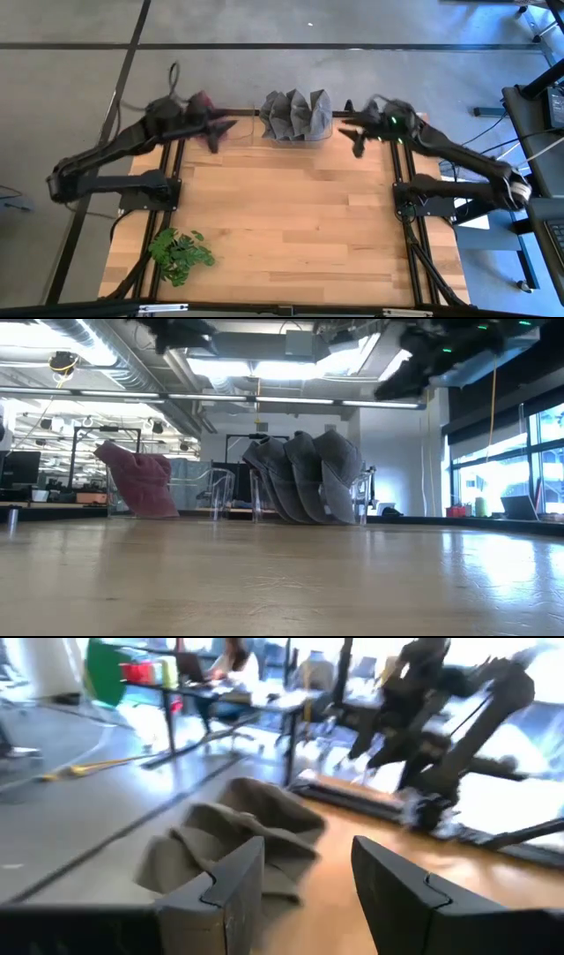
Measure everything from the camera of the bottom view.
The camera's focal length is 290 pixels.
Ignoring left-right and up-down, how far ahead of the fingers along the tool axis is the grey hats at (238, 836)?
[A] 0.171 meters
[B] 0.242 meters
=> [B] 0.242 meters
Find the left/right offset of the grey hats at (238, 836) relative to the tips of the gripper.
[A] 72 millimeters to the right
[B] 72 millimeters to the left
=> [B] 72 millimeters to the left
